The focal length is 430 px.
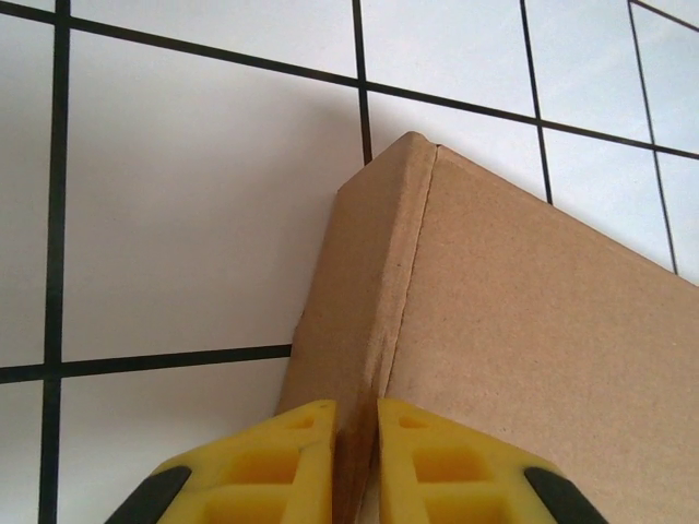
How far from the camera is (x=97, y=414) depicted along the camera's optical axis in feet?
0.374

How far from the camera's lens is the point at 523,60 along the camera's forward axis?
0.215 metres

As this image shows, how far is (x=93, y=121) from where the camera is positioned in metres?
0.124

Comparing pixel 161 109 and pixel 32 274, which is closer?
pixel 32 274

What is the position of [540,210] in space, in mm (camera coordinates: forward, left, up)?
(128, -57, 16)

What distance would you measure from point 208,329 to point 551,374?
0.101m

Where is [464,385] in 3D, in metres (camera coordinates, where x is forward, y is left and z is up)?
(0.108, -0.029, -0.030)

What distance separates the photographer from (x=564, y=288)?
0.129m

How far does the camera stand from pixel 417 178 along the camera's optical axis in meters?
0.110

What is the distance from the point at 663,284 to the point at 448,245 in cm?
10.0

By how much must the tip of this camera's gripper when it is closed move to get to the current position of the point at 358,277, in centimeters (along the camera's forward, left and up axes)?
(2.0, -0.2, 3.1)

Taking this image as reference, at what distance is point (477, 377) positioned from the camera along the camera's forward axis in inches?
4.34

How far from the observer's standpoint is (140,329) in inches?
4.79

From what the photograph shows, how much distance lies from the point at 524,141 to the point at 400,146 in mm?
117

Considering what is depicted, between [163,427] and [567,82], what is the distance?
9.72 inches

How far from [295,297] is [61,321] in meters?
0.066

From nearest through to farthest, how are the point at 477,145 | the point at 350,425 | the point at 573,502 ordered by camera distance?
the point at 573,502 < the point at 350,425 < the point at 477,145

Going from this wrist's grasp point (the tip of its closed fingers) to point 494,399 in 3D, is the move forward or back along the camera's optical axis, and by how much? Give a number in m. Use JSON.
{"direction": "forward", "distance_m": 0.018}

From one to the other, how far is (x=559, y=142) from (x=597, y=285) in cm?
11.0

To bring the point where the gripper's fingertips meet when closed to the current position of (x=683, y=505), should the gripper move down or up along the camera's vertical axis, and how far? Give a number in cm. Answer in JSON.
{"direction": "down", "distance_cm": 4.9}

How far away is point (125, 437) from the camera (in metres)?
0.116

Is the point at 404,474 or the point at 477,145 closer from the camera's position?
the point at 404,474

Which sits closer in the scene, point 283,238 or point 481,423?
point 481,423

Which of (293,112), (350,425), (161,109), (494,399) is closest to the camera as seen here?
(350,425)

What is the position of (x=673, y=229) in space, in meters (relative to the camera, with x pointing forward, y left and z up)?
(0.253, -0.193, 0.021)

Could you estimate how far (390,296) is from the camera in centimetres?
10.1

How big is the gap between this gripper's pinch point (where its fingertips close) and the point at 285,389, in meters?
0.045
